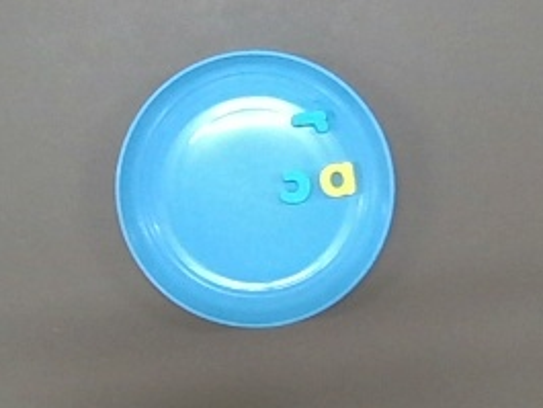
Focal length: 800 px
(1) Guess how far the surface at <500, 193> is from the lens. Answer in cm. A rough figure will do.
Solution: 59 cm
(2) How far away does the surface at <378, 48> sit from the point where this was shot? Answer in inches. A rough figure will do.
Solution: 23 in
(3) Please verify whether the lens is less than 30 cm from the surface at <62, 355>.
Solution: no
